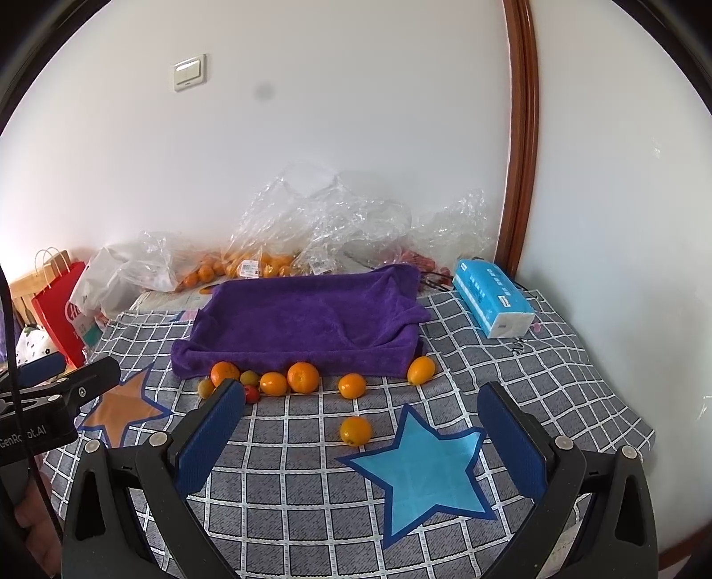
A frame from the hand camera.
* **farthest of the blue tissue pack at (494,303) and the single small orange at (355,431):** The blue tissue pack
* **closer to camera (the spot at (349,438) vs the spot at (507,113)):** The spot at (349,438)
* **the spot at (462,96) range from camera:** 47.2 cm
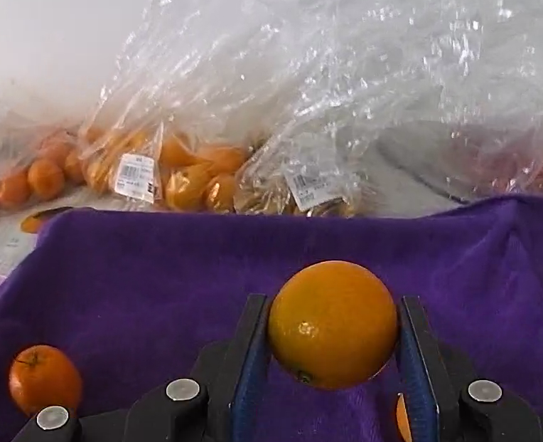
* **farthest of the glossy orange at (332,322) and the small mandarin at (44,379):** The small mandarin
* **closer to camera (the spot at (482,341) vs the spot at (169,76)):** The spot at (482,341)
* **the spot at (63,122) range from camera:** 44.4 cm
